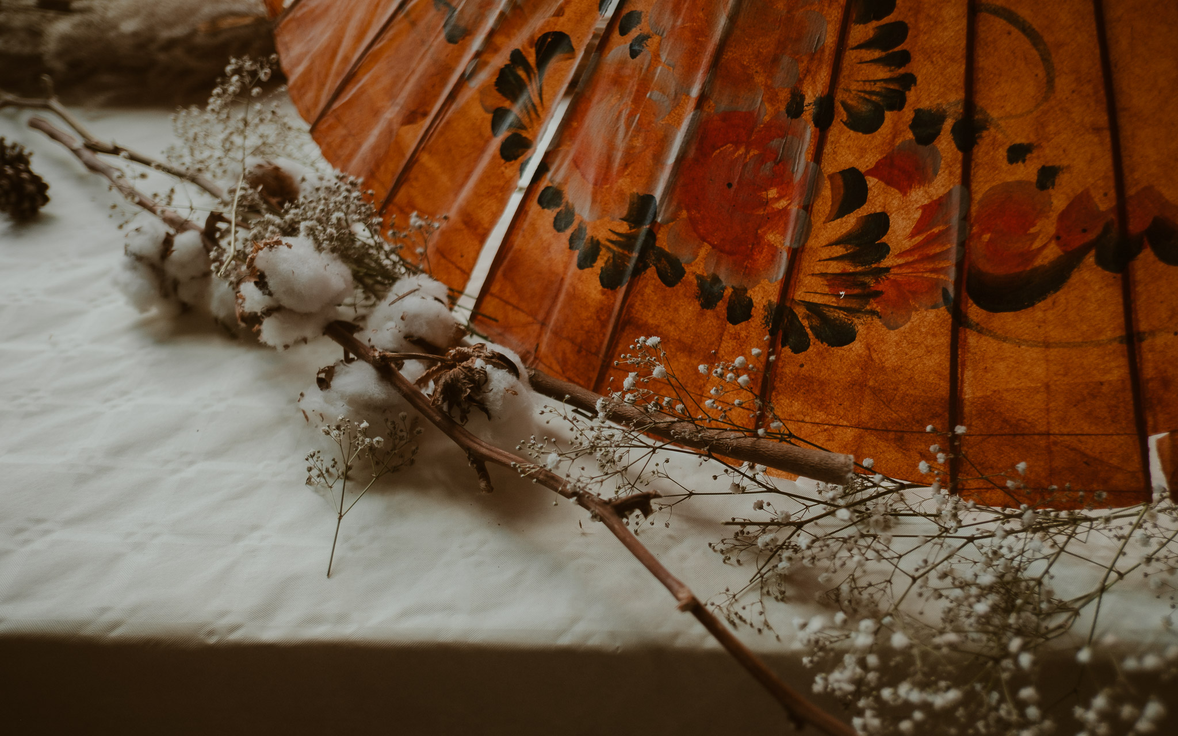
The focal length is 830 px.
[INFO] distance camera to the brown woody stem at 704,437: 0.532 meters.
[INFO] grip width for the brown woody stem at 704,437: 0.013 meters.
